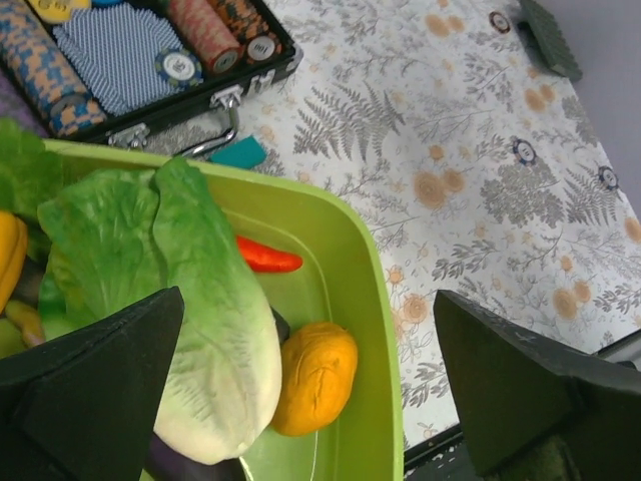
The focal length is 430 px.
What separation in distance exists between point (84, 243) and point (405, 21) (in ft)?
1.700

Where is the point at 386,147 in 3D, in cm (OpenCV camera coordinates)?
(7.3, -10.4, 48.7)

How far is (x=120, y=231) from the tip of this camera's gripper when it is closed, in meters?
0.116

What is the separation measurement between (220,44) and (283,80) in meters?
0.091

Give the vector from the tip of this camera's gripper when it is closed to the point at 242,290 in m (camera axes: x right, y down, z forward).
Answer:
(-0.041, 0.009, 0.104)

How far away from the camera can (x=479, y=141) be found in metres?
0.555

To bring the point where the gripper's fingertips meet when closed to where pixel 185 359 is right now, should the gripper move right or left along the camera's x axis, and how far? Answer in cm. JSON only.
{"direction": "left", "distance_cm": 6.4}

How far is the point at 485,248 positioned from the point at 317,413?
0.299 meters

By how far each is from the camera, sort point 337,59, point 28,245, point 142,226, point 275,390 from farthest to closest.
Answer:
point 337,59 → point 28,245 → point 275,390 → point 142,226

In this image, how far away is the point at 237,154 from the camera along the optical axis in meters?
0.392

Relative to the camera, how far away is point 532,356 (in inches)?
3.45

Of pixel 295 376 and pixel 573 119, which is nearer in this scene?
pixel 295 376

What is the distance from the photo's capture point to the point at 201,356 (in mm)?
220

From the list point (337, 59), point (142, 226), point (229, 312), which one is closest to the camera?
point (142, 226)

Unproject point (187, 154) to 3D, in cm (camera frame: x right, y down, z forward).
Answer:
(-11.7, -7.5, 37.7)

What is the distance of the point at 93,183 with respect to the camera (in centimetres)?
21.3

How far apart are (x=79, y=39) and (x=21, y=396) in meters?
0.373

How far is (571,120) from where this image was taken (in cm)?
65.9

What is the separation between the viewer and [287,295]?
0.376 metres

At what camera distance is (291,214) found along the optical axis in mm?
354

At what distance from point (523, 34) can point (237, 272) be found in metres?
0.664

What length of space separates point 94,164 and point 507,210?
458 millimetres

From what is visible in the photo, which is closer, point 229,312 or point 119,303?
point 119,303

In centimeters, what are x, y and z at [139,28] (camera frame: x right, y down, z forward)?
(-16.0, -18.7, 37.6)

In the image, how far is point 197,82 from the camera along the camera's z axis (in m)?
0.386

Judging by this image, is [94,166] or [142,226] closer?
[142,226]

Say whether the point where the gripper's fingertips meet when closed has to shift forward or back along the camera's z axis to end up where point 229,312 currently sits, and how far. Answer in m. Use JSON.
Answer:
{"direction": "forward", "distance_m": 0.086}
